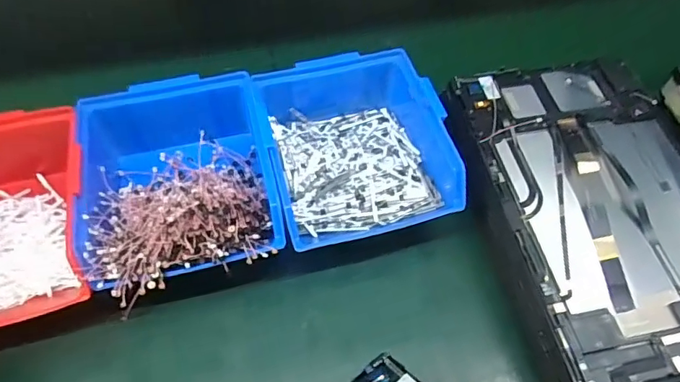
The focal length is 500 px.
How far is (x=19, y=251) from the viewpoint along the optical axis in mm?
344

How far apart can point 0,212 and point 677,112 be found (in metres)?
0.52

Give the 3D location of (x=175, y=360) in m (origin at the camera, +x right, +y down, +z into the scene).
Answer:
(-0.105, 0.108, 0.323)

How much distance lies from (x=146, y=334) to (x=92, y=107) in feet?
0.52

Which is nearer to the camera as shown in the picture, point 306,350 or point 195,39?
point 306,350

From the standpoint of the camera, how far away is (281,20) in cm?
121.3

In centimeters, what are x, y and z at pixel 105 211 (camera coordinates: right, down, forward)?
(-15.2, 1.3, 32.6)

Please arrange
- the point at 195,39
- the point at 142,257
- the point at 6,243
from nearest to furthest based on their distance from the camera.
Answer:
the point at 142,257, the point at 6,243, the point at 195,39

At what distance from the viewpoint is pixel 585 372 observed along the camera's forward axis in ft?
0.93

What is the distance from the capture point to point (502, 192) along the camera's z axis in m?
0.34

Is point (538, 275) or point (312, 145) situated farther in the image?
point (312, 145)

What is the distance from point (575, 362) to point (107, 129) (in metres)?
0.34

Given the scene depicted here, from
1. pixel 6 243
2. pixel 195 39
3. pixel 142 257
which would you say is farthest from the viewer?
pixel 195 39

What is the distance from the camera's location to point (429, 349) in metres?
0.33

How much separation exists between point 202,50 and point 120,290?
987mm

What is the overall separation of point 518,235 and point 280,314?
16.6cm

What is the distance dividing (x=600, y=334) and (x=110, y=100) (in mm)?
348

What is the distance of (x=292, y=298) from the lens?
34.8cm

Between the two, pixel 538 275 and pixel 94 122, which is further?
pixel 94 122

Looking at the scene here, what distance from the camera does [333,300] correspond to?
347mm

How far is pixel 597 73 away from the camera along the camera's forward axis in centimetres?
40.6

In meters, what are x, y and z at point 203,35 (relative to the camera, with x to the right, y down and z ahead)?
(-0.317, -0.363, 1.177)

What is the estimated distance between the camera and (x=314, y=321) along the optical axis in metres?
0.34
